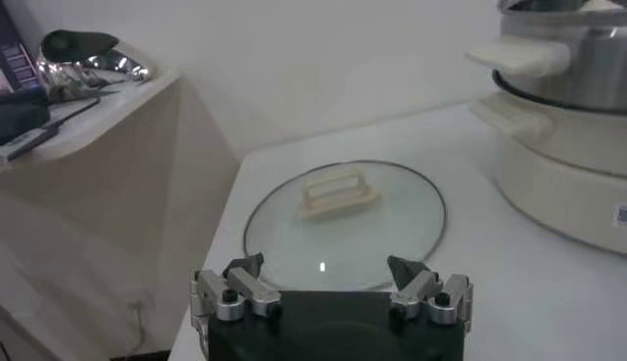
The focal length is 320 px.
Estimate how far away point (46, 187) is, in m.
0.785
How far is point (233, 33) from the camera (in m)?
0.610
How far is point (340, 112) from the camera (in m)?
0.685
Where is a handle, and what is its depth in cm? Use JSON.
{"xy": [534, 58], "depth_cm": 25.8}
